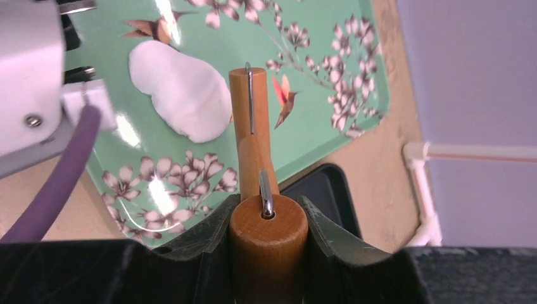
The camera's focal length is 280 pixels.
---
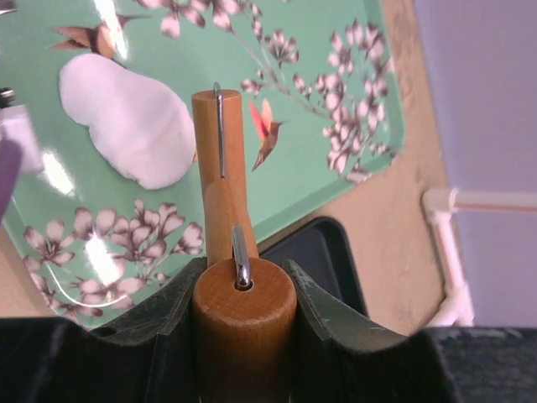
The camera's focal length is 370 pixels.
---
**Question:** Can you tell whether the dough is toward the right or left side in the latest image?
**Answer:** Left.

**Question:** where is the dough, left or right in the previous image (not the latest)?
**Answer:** Left.

